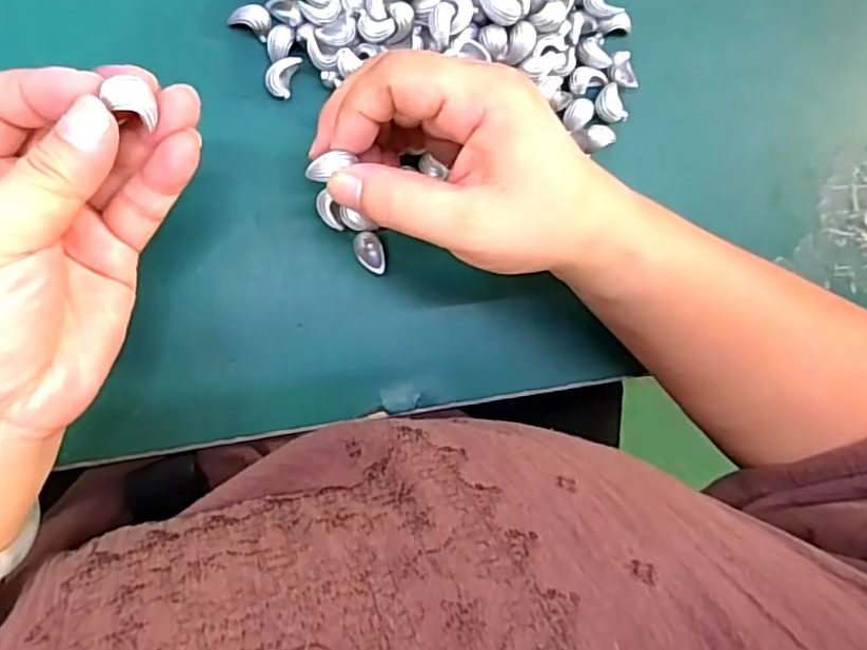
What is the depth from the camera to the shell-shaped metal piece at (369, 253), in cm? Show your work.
Edges: (360, 232), (382, 275)
Physical span across the line of sight ≈ 2.2 cm
Span in pixels = √((382 - 360)² + (275 - 232)²) = 48 px
Focal length ≈ 650 px
Distance = focal length · physical span / span in pixels = 650 · 2.2 / 48 = 29.8 cm
